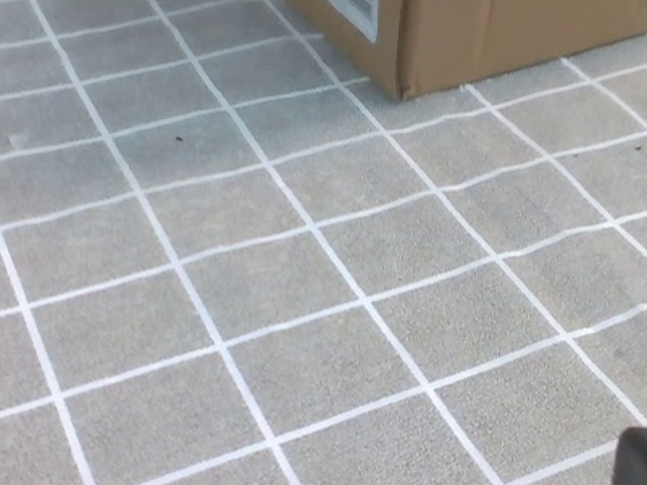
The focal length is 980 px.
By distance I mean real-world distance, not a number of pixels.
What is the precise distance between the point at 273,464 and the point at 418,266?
9.1 centimetres

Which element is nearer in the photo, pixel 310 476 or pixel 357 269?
pixel 310 476

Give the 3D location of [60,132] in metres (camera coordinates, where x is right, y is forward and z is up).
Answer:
(-0.098, 0.368, 0.041)

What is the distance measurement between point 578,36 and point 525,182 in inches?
3.80

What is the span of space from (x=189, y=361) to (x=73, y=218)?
7.8cm

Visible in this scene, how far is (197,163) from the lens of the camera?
0.357 meters

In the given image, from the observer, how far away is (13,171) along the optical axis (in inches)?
13.77

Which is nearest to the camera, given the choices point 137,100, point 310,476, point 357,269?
point 310,476

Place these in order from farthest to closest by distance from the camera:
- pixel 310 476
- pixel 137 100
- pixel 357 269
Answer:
1. pixel 137 100
2. pixel 357 269
3. pixel 310 476

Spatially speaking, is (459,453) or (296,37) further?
(296,37)

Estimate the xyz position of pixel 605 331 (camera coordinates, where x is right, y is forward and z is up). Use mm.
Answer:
(86, 298, -27)

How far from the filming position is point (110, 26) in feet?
1.410

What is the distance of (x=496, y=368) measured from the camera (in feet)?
0.935

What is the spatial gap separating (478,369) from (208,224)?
0.346 ft

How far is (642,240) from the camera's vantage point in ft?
1.085

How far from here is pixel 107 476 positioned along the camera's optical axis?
25.2 cm

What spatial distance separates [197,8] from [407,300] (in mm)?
201

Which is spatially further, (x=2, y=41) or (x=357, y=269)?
(x=2, y=41)

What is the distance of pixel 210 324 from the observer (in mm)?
295

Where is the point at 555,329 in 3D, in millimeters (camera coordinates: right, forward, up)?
(71, 298, -27)

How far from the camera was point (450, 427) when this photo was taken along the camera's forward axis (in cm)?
26.7

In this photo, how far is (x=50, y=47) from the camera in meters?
0.414
